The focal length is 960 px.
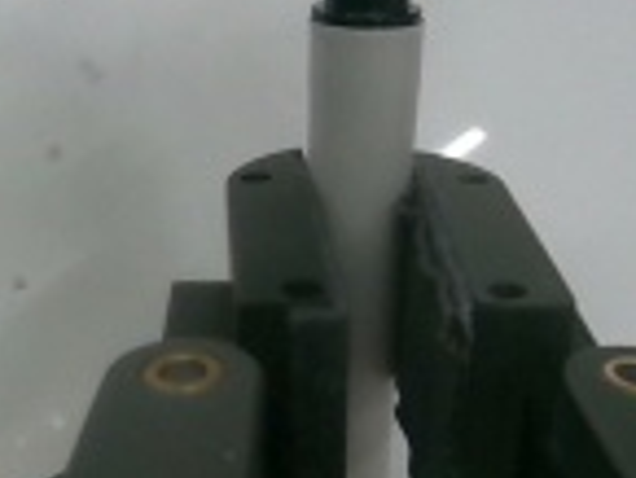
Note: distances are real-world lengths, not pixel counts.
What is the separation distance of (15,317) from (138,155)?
27 millimetres

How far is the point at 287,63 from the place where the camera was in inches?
5.30

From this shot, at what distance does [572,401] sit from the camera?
7.7 centimetres

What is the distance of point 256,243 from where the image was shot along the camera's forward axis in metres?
0.094

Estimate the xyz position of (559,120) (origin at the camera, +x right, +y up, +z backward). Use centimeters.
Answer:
(3.8, 1.8, -15.3)

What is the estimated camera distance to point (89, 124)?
0.124 meters

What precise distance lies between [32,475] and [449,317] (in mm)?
65

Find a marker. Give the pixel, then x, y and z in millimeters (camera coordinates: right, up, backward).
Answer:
(366, 146), at (5, 9, -100)

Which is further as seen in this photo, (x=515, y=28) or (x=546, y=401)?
(x=515, y=28)

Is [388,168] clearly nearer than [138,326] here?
Yes

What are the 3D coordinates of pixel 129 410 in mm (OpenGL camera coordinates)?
(-15, -13, -73)

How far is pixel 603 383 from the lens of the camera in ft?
0.257

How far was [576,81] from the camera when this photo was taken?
0.504ft

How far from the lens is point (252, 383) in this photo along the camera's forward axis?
0.077 m

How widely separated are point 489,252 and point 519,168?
6.3cm

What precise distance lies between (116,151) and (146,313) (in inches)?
0.86

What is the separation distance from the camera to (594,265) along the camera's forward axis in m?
0.156
